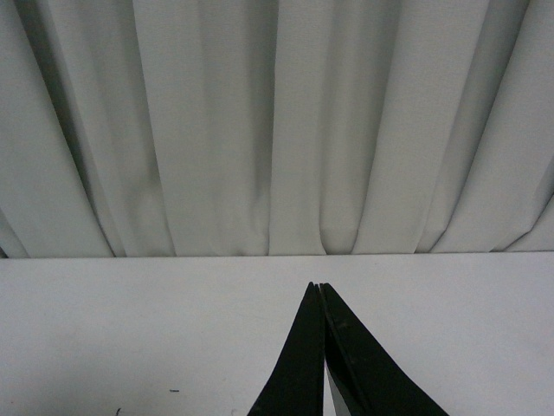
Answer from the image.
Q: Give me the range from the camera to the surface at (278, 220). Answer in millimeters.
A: 486
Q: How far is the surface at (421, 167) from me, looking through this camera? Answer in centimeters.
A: 42.1
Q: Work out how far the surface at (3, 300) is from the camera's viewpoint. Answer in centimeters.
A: 46.7
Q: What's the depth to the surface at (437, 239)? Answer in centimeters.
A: 52.7
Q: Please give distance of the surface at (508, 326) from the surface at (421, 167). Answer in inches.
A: 8.8
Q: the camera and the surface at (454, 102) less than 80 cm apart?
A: Yes.
